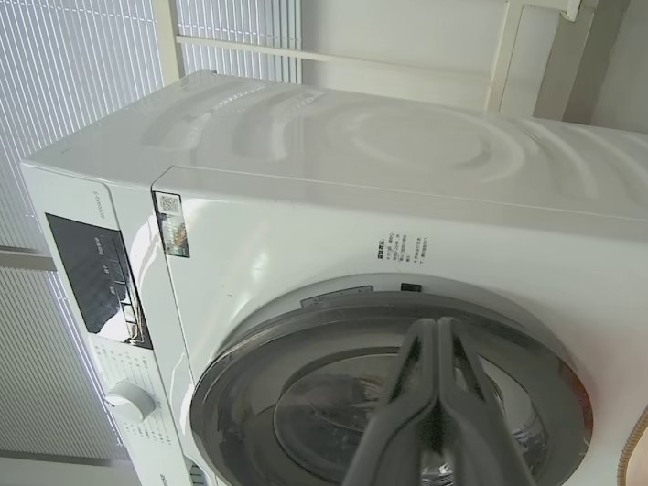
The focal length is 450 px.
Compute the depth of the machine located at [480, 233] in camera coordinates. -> 42.5 cm
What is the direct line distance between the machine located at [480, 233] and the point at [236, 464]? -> 42.6 cm
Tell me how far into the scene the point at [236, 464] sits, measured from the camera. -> 58.1 cm
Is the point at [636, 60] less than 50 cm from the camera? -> no
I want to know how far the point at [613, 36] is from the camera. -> 106.8 cm
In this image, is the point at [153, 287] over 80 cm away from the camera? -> no
